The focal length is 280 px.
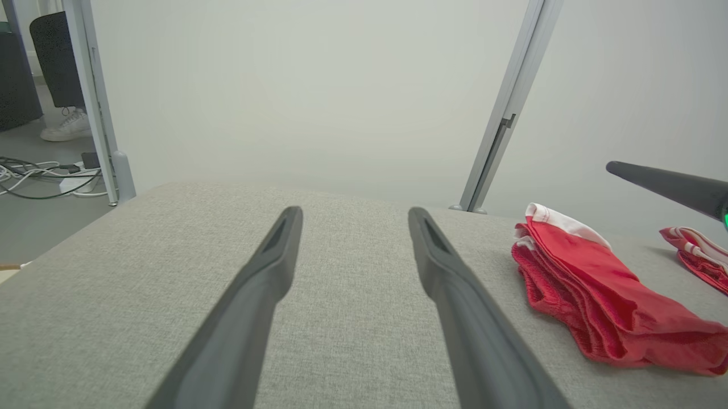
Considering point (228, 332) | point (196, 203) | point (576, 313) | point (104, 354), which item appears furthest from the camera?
point (196, 203)

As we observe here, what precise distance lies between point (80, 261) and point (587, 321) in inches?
18.67

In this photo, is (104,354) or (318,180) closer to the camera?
(104,354)

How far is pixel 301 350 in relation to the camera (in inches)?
8.28

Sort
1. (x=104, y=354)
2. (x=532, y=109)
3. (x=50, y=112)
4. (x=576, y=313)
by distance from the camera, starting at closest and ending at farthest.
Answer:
(x=104, y=354), (x=576, y=313), (x=532, y=109), (x=50, y=112)

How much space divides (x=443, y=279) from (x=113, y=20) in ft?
3.036

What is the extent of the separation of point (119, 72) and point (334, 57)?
55.2 centimetres

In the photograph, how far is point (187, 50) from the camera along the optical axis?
64.8 cm

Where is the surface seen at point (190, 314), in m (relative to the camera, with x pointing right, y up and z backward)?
(-0.141, -0.098, -0.225)

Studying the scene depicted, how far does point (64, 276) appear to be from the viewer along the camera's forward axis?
24.7 centimetres

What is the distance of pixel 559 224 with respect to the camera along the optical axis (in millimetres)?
300

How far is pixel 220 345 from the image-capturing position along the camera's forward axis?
0.057 metres

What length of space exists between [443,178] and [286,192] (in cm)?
45.2

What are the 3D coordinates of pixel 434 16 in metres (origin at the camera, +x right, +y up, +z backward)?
(0.151, 0.380, -0.586)

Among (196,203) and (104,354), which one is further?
(196,203)

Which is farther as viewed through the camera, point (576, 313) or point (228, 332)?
point (576, 313)

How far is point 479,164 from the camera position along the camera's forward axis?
28.72 inches

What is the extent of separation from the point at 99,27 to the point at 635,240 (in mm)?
1211

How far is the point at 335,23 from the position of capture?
60.4cm

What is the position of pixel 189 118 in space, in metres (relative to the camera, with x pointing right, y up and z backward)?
(-0.455, 0.201, -0.725)

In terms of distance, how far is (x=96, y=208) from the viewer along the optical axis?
3.330 ft

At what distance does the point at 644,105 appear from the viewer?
2.091 ft

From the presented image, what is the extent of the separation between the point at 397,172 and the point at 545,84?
40.0 cm
